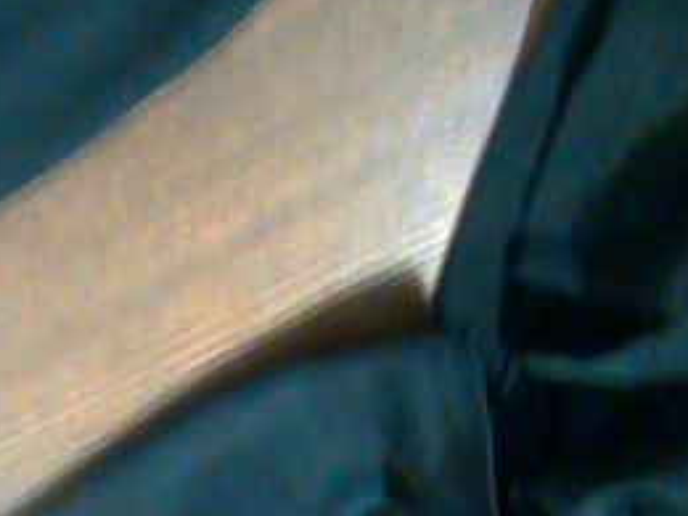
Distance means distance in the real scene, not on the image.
The segment joining pixel <51, 70> and pixel <78, 3> has a length of 19 millimetres.
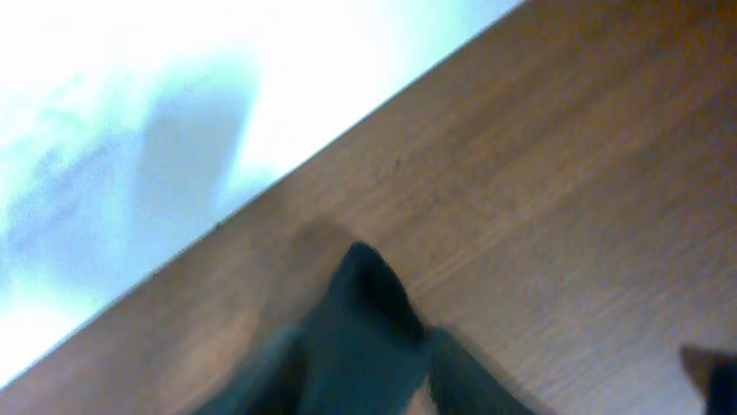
The segment joining pixel <327, 112> and pixel <403, 122> has a length of 62 millimetres.
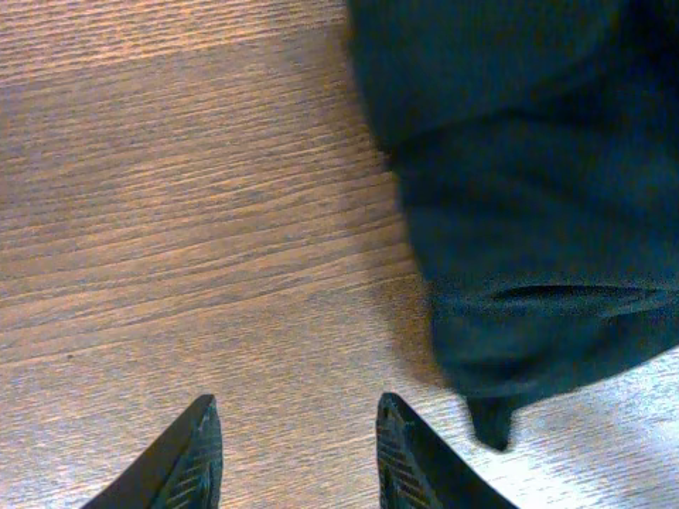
The segment joining pixel <671, 465> and pixel <116, 75> has a length of 287 millimetres.
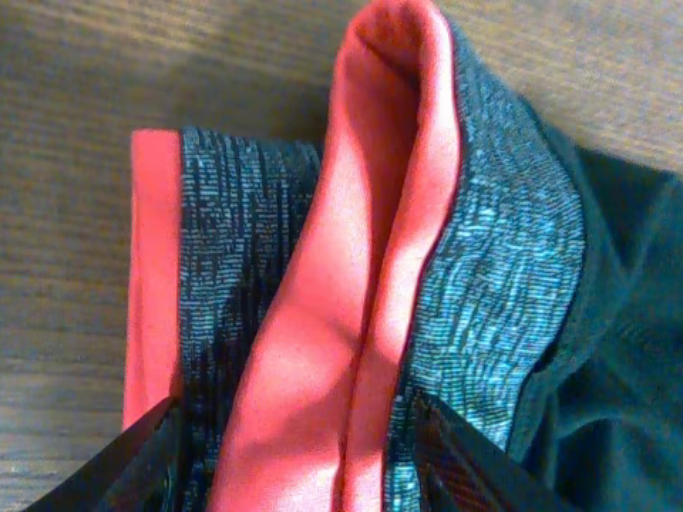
The segment joining pixel <423, 491> and pixel <551, 185> has a length of 68 millimetres.
